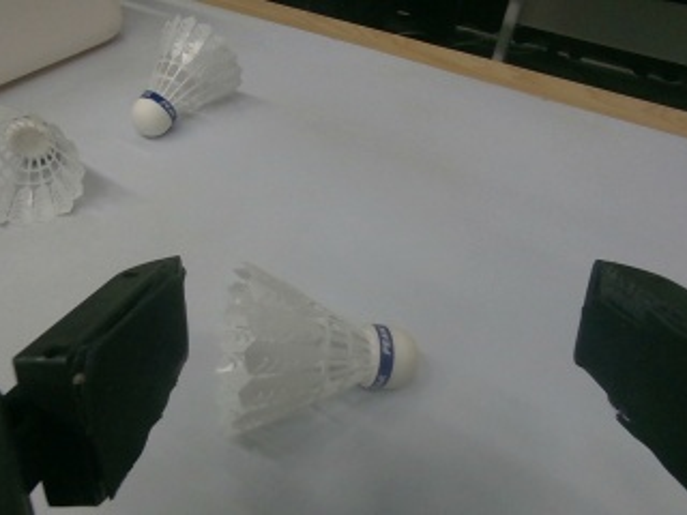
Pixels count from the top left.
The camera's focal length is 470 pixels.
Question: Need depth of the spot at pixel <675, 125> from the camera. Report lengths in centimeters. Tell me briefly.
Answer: The depth of the spot at pixel <675, 125> is 42 cm.

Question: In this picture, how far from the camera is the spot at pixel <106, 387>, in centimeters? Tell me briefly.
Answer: Relative to the camera, the spot at pixel <106, 387> sits at a depth of 7 cm.

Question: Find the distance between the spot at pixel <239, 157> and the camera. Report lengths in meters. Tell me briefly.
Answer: Along the camera's viewing axis, the spot at pixel <239, 157> is 0.30 m out.

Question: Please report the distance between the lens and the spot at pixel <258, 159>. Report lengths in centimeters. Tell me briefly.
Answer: Relative to the camera, the spot at pixel <258, 159> sits at a depth of 30 cm.

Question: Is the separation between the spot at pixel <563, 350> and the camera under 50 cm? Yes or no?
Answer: yes

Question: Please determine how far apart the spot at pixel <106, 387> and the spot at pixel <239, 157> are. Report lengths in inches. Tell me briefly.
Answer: The spot at pixel <106, 387> and the spot at pixel <239, 157> are 10 in apart.

